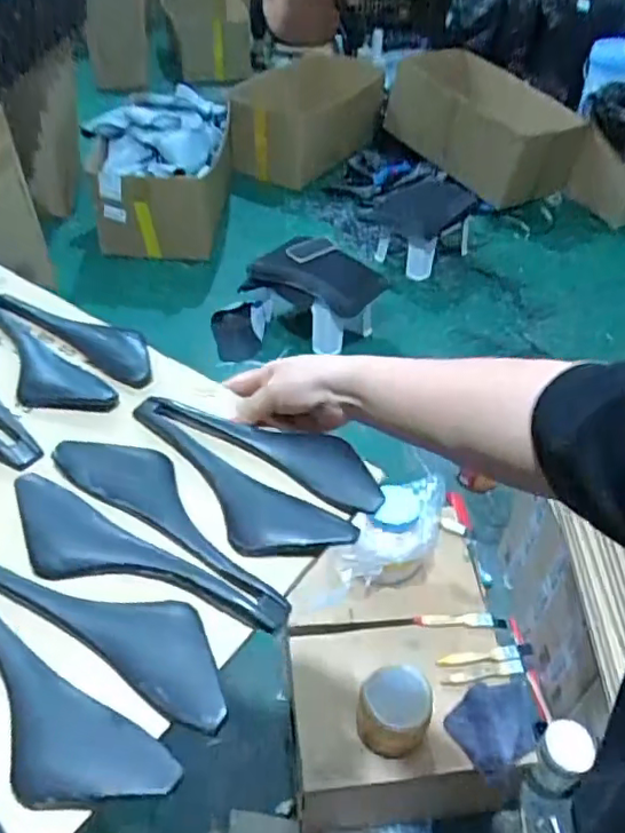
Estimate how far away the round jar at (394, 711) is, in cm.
95.4
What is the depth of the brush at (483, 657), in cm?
107.7
